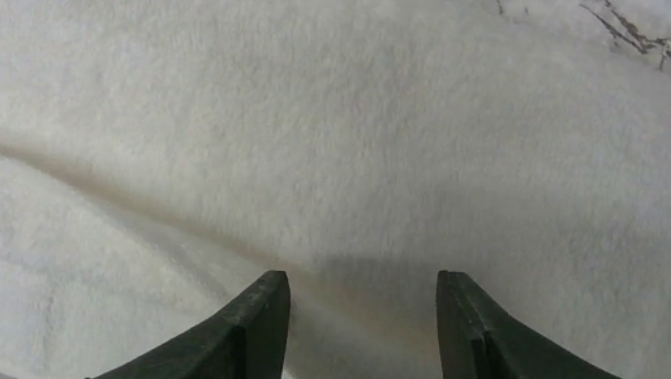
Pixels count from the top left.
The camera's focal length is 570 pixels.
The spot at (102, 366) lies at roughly 7.9 in from the camera.
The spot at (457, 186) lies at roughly 6.1 in from the camera.
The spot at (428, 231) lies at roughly 6.3 in from the camera.
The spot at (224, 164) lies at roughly 6.7 in from the camera.
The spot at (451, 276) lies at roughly 5.3 in from the camera.
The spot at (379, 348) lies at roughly 6.5 in from the camera.
